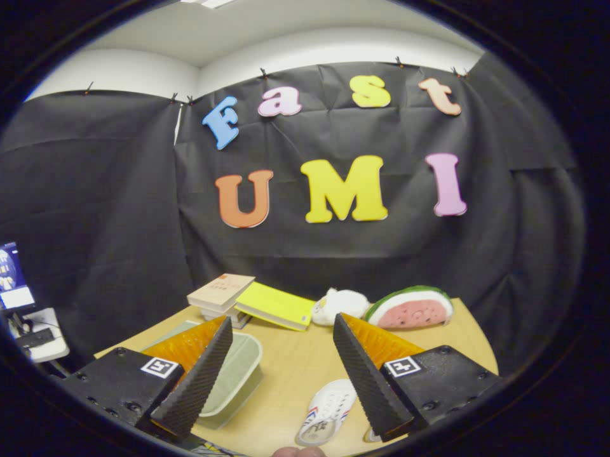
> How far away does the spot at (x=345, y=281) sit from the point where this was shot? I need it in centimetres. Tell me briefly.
From the viewpoint of this photo, the spot at (x=345, y=281) is 83.5cm away.
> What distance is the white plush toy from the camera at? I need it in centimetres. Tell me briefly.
The white plush toy lies at roughly 57.9cm from the camera.
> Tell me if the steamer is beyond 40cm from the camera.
I don't see the steamer anywhere in the frame.
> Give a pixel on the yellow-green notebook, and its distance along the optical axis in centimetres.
(x=277, y=305), 60.6cm
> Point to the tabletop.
(x=298, y=368)
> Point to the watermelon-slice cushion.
(x=411, y=309)
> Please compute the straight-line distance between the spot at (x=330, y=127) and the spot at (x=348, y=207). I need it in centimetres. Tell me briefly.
The spot at (x=330, y=127) and the spot at (x=348, y=207) sit about 40.4cm from each other.
